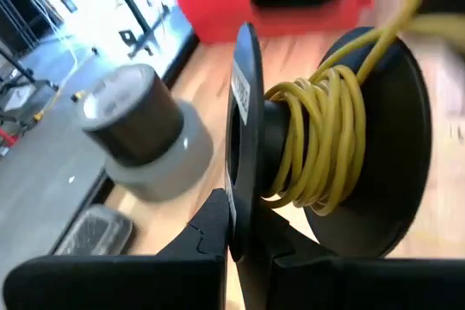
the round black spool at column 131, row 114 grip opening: 9.6 cm
